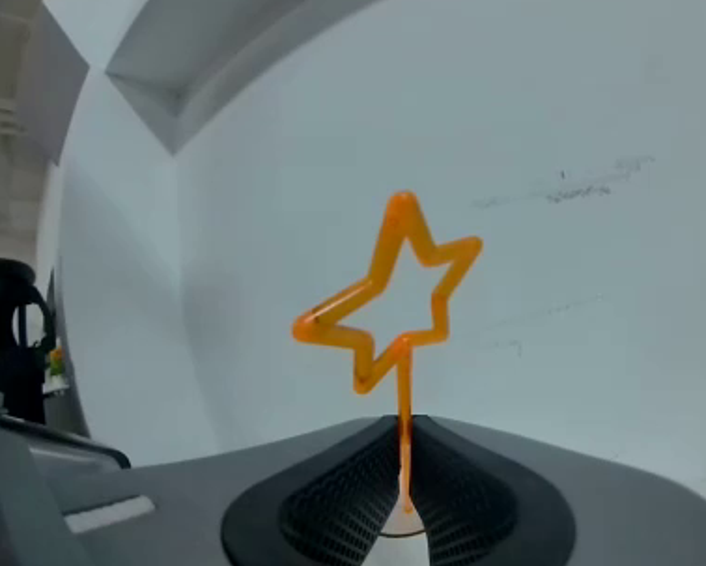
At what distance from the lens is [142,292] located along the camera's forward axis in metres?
0.426

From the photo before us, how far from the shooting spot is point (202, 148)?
17.11 inches

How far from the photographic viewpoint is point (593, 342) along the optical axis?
0.170m

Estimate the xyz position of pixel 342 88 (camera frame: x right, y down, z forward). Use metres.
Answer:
(-0.018, -0.216, 0.282)

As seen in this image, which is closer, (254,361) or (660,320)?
(660,320)

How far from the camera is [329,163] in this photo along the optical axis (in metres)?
0.294

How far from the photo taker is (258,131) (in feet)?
1.170

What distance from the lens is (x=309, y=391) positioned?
12.96 inches

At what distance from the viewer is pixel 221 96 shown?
0.409 metres

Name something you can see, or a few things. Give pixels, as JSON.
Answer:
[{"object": "star stick", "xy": [404, 396]}]

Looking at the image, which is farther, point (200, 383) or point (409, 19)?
point (200, 383)

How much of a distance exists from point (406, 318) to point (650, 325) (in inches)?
8.29

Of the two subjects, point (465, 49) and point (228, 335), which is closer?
point (465, 49)

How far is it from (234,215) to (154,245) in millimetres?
194

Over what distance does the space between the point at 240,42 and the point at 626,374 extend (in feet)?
2.230

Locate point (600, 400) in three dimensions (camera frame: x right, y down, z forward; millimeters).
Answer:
(197, 99, 166)

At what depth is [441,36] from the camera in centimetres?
21.9

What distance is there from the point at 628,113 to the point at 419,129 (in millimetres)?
185
